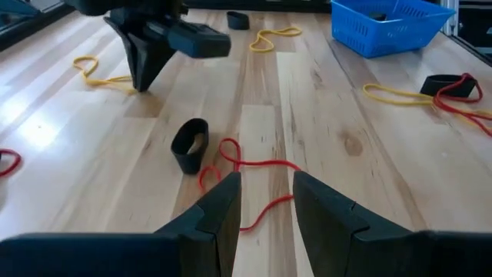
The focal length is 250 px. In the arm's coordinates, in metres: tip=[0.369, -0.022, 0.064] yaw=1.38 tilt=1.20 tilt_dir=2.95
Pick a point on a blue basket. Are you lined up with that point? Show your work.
Blue basket: at (377, 38)
Where the gripper would land if it went straight down: (262, 258)
Offset right in the image ≈ 0.171 m
Offset up in the image ≈ 0.287 m
Image right, in the arm's axes = (cos(yaw), sin(yaw)) = (cos(1.38), sin(1.38)) = (0.190, 0.982)
Image up, in the arm's axes = (-sin(yaw), cos(yaw)) = (-0.982, 0.190)
Move = offset right × image right + offset up × image up = 0.171 × (0.190, 0.982) + 0.287 × (-0.982, 0.190) = (-0.249, 0.222) m
New position = tip + move = (0.369, -0.022) + (-0.249, 0.222) = (0.120, 0.200) m
Distance to move = √((-0.249)² + 0.222²) = 0.334 m
Lined up (within 0.02 m)? 0.334 ≥ 0.02, so no
